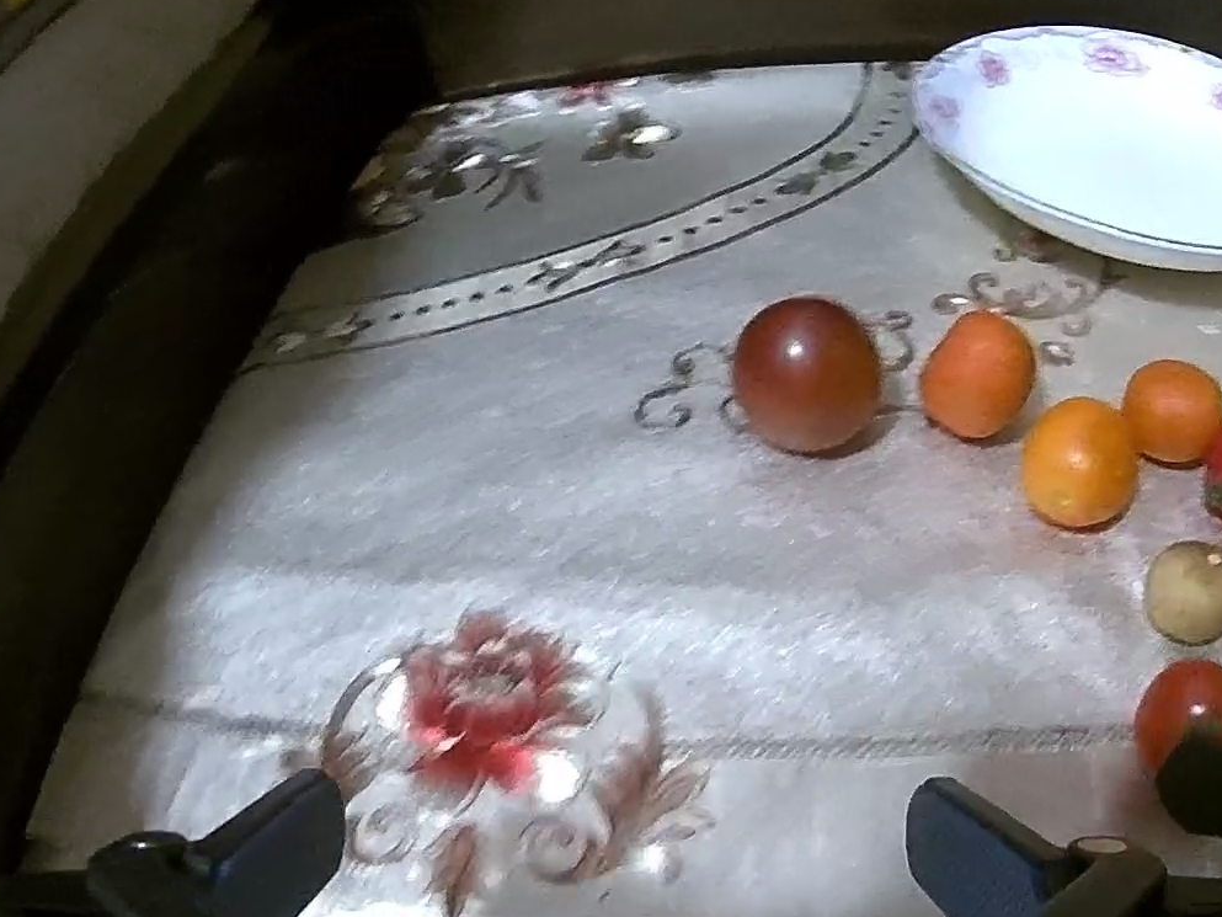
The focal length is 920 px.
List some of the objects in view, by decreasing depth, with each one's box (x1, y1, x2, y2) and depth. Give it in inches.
- dark red tomato: [731, 297, 882, 454]; 8.8 in
- orange cherry tomato: [919, 310, 1036, 441]; 8.7 in
- orange cherry tomato: [1021, 396, 1138, 529]; 8.0 in

